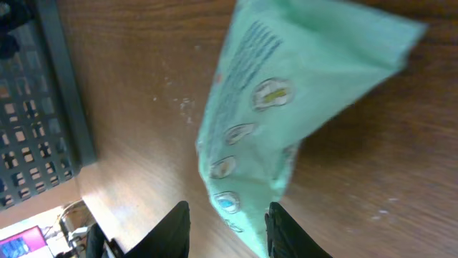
### Looking at the gripper, is the mint wipes pack off to its left or its right?
Right.

